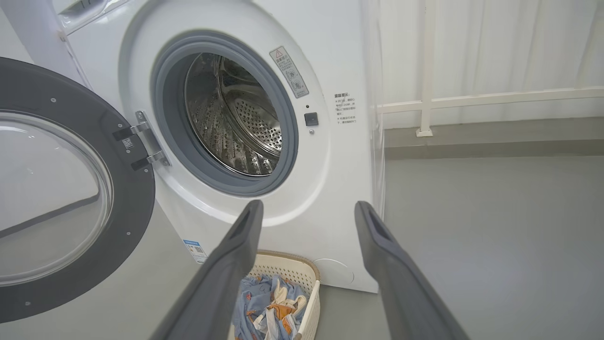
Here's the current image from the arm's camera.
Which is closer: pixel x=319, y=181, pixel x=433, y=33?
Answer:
pixel x=319, y=181
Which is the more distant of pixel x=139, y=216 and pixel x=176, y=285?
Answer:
pixel x=176, y=285
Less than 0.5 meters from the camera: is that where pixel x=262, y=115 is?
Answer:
no
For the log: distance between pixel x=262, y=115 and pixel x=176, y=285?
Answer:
0.588 meters
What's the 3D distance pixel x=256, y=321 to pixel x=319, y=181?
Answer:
0.309 meters
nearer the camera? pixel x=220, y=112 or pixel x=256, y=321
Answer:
pixel x=256, y=321
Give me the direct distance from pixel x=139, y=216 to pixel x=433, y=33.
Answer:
1.119 meters
